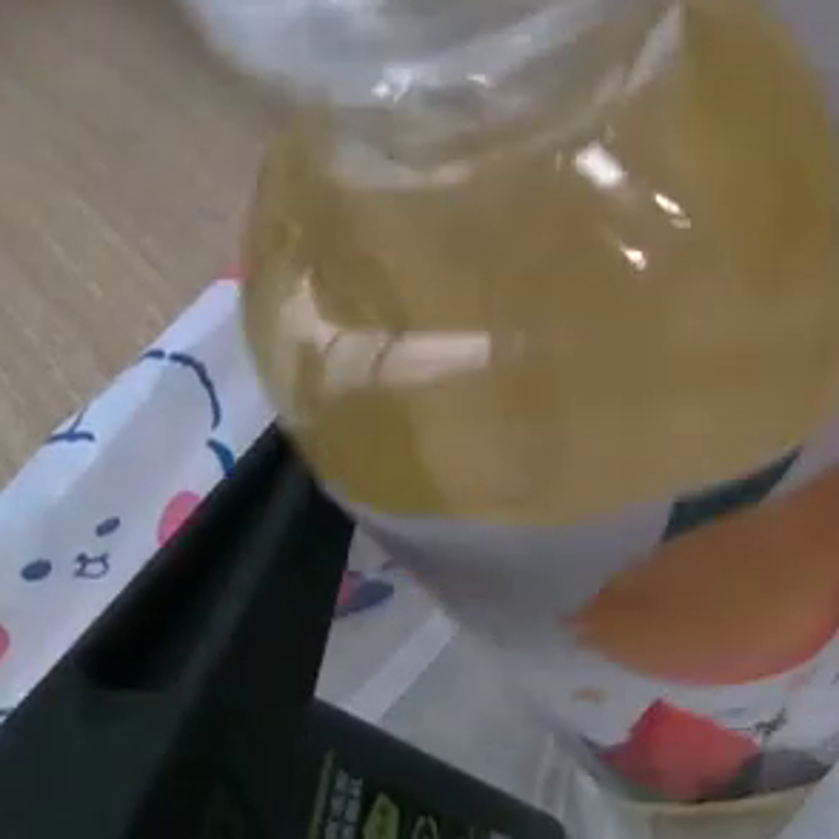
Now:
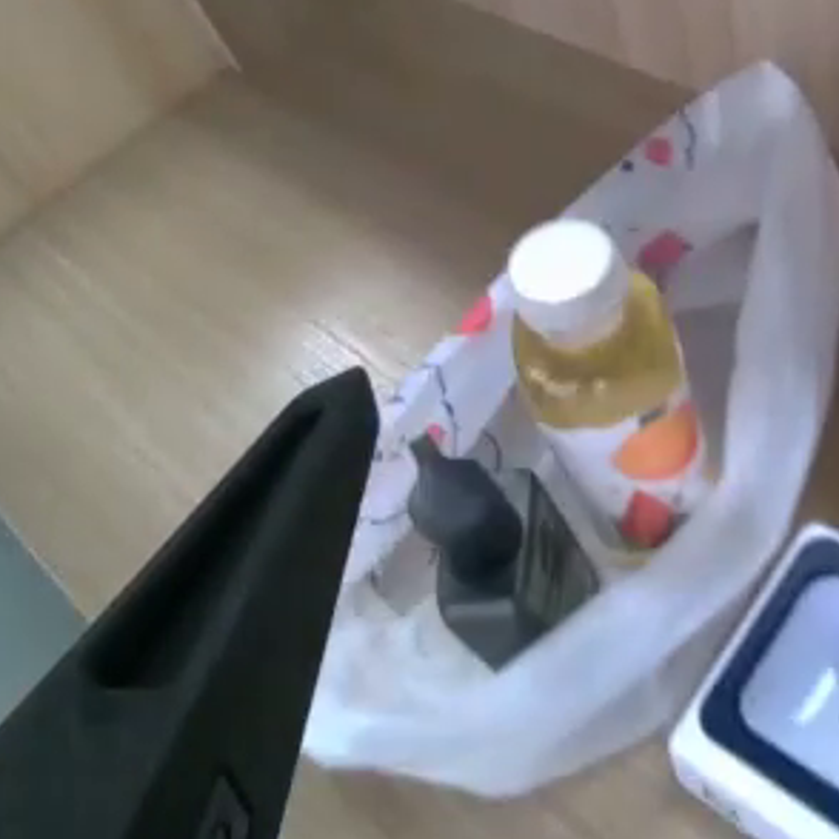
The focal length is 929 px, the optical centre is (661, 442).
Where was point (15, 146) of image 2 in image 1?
out of view
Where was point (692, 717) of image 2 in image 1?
out of view
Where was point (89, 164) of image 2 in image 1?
out of view
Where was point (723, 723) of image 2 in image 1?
out of view
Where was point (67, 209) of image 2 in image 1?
out of view
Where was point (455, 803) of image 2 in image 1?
out of view
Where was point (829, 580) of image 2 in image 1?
out of view
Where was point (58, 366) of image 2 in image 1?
out of view
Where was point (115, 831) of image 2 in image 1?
on the gripper
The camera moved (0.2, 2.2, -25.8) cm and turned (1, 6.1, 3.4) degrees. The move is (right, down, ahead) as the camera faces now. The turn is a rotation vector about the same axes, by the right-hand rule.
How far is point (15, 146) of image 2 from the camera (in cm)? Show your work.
Same point in image 1: out of view, so can't triangulate
Depth by eye ≈ 65.7 cm
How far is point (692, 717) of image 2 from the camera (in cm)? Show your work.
Same point in image 1: out of view, so can't triangulate
Depth by eye ≈ 36.5 cm
